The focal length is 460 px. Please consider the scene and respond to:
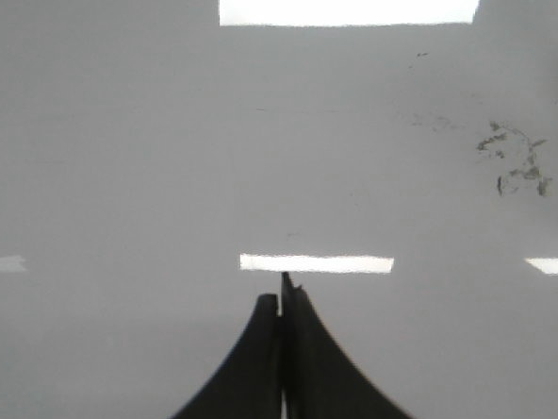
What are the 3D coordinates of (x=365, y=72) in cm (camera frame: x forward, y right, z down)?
(36.9, 6.9, -10.9)

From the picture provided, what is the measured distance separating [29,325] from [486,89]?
38.7 cm

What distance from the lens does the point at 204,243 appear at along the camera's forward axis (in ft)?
1.132

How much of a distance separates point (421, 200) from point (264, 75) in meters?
0.156

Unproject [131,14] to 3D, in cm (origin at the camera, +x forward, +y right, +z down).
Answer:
(37.7, -12.0, -15.8)

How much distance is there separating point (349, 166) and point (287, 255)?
83 mm

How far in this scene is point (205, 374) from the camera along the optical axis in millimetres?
330

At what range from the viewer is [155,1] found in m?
0.379

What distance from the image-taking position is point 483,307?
1.104 ft

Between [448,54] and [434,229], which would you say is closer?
[434,229]

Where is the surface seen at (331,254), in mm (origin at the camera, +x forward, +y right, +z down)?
(343, 39, 33)

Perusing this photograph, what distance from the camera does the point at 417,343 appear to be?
1.091 ft

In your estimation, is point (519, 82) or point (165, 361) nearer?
point (165, 361)

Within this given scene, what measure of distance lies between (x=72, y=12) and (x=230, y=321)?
0.911 feet

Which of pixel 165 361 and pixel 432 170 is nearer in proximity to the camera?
pixel 165 361

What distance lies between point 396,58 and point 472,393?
0.254 metres

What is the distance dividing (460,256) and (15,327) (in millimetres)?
326

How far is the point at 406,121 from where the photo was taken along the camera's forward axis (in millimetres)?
361

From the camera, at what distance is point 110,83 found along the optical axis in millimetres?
367

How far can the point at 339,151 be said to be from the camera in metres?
0.357

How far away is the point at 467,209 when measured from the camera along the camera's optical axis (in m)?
0.349
